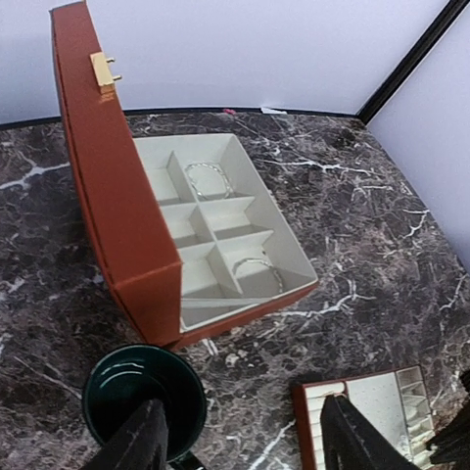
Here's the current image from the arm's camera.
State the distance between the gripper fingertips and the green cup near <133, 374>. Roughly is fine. That's about 21 cm.
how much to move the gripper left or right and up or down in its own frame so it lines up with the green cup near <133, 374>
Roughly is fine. Move 10 cm to the left and 14 cm down.
